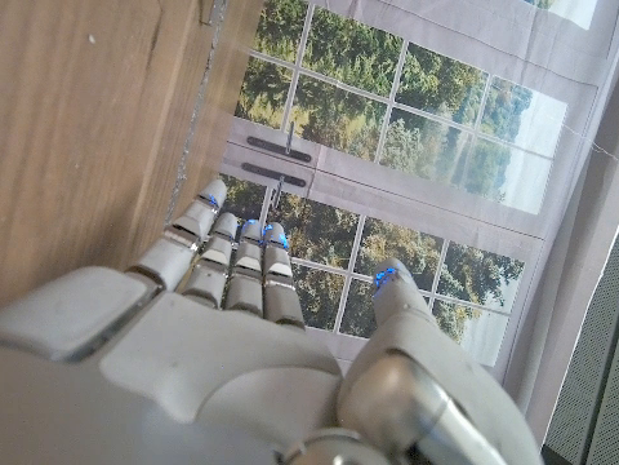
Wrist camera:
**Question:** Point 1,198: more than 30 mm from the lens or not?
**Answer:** Yes.

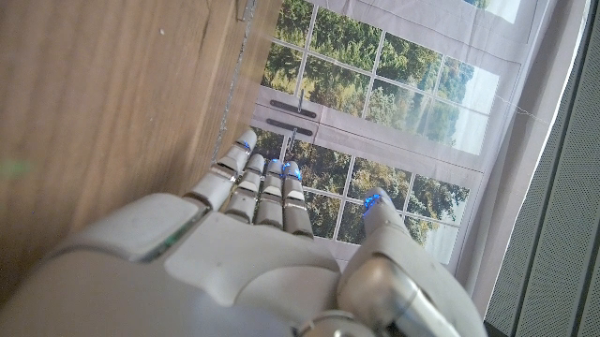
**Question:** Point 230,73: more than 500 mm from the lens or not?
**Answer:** No.

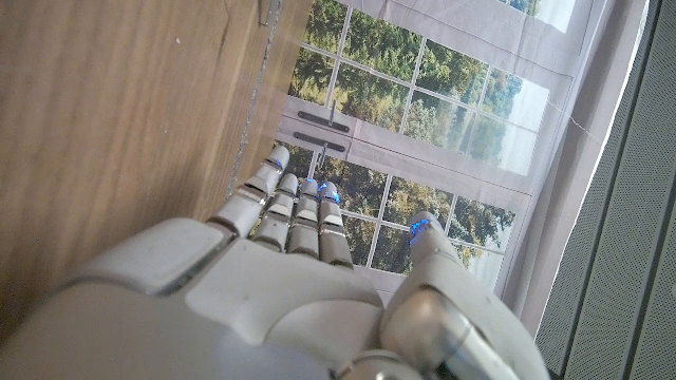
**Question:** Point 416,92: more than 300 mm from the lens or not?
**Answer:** Yes.

